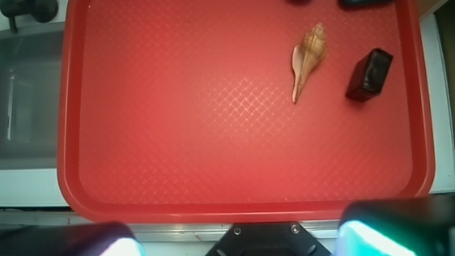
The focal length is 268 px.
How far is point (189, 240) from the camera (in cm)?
29.3
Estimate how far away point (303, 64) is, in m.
0.283
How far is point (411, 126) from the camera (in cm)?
29.9
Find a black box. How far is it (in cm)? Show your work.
Pixel: (369, 74)
Edges: (359, 101), (379, 48)
Apparent span = √((379 − 359)² + (101 − 48)²) = 57 px
Actual span ≈ 5.7 cm
Distance from the camera = focal length × actual span / apparent span = 268 × 5.7 / 57 = 26.8 cm
